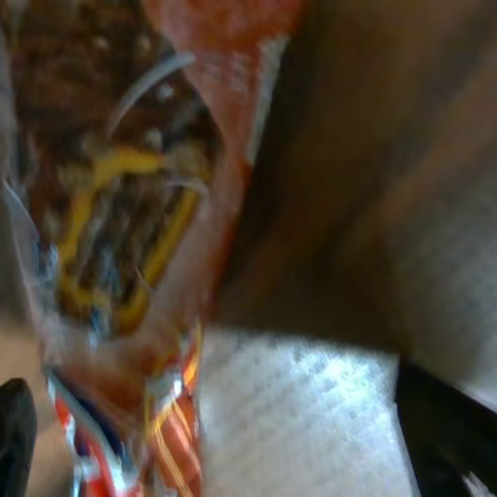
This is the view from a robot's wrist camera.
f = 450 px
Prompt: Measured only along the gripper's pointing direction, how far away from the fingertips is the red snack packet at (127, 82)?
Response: Approximately 0.6 centimetres.

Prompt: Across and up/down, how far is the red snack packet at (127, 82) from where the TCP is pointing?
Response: 1.2 centimetres to the left, then 6.5 centimetres up.

